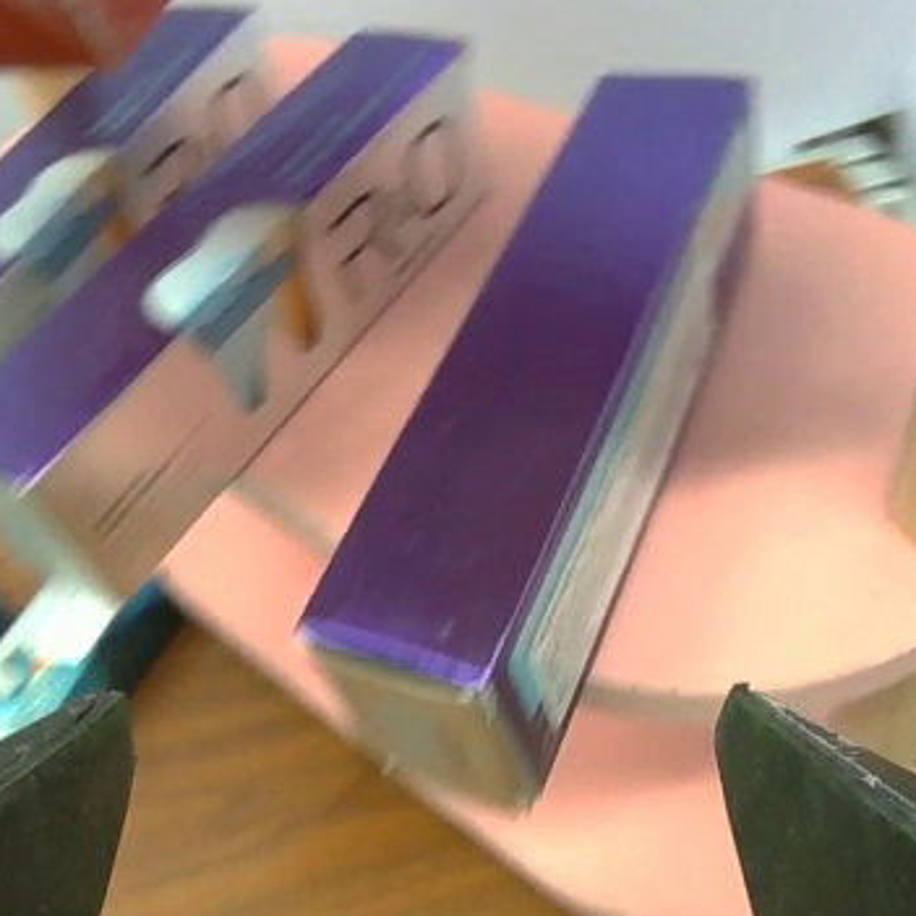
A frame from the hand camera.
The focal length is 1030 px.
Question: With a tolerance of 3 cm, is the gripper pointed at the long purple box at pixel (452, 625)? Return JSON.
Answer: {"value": true}

